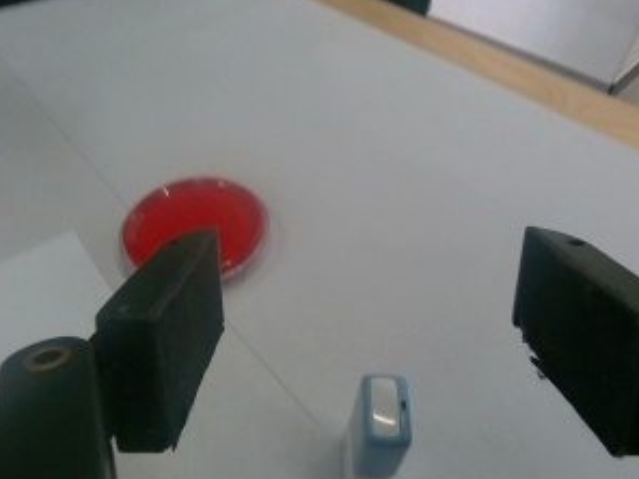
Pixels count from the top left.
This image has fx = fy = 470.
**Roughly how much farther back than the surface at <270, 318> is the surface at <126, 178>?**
Around 7.0 cm deeper.

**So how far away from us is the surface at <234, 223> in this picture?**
Maybe 25.9 cm.

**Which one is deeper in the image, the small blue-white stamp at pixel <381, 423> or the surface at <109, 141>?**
Probably the surface at <109, 141>.

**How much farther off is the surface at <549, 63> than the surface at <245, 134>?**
The gap is 118.7 cm.

